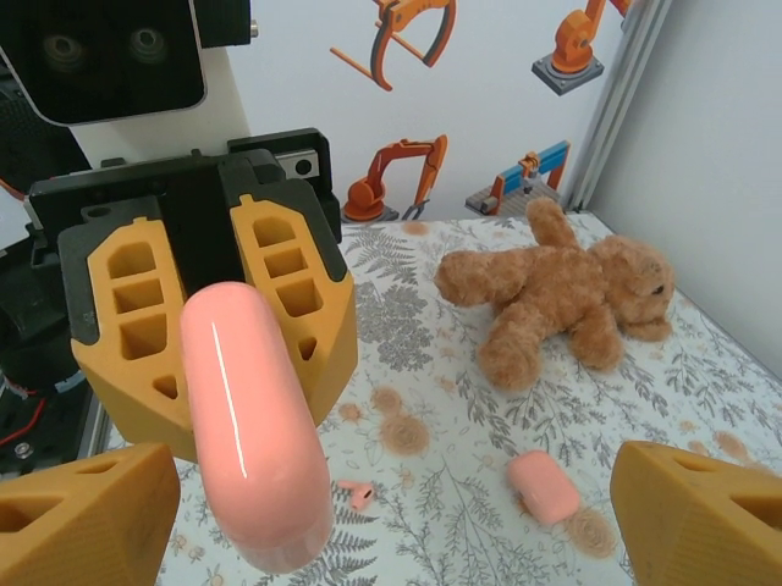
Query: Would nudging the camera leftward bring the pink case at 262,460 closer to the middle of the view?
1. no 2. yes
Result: 2. yes
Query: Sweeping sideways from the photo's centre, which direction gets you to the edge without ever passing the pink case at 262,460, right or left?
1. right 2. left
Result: 1. right
